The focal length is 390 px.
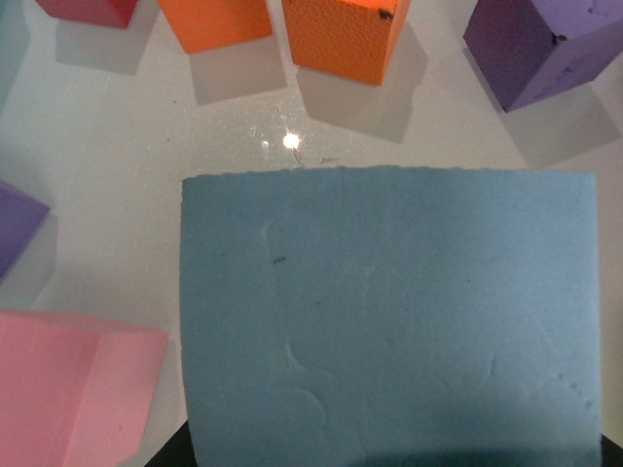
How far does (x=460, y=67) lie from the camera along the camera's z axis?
0.247m

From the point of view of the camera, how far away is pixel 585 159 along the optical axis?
22.8 cm

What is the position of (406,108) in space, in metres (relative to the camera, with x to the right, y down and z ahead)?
(0.059, -0.081, 0.242)

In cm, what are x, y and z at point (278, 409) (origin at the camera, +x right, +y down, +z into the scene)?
(-0.5, 2.3, 5.3)

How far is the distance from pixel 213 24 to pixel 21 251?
18.2cm

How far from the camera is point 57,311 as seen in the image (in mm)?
214

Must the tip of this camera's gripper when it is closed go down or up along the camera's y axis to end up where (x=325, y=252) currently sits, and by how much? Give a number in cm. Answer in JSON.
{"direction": "up", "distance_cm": 2.1}

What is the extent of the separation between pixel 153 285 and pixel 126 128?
0.350ft

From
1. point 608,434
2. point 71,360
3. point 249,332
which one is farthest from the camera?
point 608,434

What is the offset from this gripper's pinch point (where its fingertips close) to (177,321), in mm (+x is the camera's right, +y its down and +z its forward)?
(-83, 24, 117)

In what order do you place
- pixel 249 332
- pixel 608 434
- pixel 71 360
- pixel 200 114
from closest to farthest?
pixel 249 332 → pixel 71 360 → pixel 608 434 → pixel 200 114

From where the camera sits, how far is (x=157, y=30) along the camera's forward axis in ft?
0.873

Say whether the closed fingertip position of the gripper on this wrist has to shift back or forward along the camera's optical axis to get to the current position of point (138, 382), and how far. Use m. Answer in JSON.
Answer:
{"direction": "forward", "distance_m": 0.090}

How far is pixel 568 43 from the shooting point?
0.178 m

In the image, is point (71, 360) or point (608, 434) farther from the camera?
point (608, 434)

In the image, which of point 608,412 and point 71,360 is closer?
point 71,360

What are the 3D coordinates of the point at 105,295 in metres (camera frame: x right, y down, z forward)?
(-0.120, 0.033, 0.223)

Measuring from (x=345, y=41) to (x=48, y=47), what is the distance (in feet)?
0.696

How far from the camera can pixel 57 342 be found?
15.5cm

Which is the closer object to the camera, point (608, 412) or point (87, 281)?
point (608, 412)

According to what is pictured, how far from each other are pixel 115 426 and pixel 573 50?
0.921ft

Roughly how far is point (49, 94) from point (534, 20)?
29.5cm

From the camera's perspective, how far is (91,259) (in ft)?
0.754

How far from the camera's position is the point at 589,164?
0.746ft

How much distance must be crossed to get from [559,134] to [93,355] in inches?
10.75

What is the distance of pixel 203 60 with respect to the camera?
0.259m

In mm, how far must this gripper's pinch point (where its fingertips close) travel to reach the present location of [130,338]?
122
